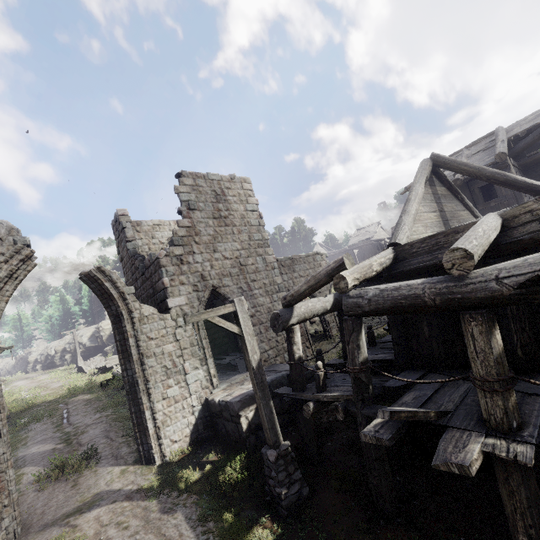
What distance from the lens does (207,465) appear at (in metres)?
8.26

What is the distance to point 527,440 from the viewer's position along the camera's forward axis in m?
3.46

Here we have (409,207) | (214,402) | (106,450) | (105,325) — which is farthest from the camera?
(105,325)

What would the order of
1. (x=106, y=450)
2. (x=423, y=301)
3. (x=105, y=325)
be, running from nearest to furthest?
(x=423, y=301) → (x=106, y=450) → (x=105, y=325)

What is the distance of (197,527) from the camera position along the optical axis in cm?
591

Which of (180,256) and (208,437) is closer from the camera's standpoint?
(208,437)

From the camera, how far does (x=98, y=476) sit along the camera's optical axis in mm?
8734

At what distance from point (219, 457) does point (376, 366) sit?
5.10 m

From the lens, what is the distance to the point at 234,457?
762cm

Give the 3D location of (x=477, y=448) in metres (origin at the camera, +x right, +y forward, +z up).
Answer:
(2.75, 3.56, -2.36)

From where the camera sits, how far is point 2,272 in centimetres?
776

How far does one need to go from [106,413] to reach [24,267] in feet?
32.0

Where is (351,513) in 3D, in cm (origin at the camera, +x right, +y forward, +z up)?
(168, 557, -503)

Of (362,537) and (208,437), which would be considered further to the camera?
(208,437)

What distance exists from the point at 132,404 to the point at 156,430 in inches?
46.9

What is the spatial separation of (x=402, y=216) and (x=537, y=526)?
6819 millimetres

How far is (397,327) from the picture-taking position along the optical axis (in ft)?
22.9

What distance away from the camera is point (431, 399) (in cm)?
504

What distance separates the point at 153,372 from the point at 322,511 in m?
6.61

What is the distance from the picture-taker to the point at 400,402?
5176 millimetres

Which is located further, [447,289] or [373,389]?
[373,389]

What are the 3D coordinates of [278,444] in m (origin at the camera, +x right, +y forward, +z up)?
(0.21, 6.29, -4.06)

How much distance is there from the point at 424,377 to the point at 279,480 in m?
3.95
